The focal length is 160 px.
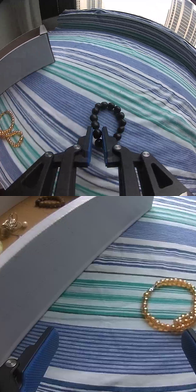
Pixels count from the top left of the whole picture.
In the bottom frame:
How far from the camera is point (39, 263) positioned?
13.8 cm

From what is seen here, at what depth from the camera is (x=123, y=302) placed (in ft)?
0.629

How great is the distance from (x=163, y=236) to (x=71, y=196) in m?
0.234

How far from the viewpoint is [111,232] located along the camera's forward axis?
0.219 metres

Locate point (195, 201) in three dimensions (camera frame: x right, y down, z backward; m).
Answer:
(0.253, -0.247, -0.312)

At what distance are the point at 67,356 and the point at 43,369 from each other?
7.9cm

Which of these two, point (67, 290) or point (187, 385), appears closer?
point (187, 385)

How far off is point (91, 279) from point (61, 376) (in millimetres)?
127

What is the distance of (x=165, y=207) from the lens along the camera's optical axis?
0.292 metres

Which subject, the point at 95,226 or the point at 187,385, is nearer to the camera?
the point at 187,385

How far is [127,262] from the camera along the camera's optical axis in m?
0.221

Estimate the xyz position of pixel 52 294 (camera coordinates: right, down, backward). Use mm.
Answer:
(-54, 1, -187)

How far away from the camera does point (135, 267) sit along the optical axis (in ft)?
0.710

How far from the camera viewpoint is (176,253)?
0.739 ft

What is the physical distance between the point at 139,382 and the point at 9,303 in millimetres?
149

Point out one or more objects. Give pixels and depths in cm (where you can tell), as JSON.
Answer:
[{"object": "gold necklace", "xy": [182, 305]}, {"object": "box", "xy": [58, 258], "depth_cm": 15.9}]

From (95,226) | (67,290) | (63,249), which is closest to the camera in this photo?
(63,249)

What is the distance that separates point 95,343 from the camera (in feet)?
0.559
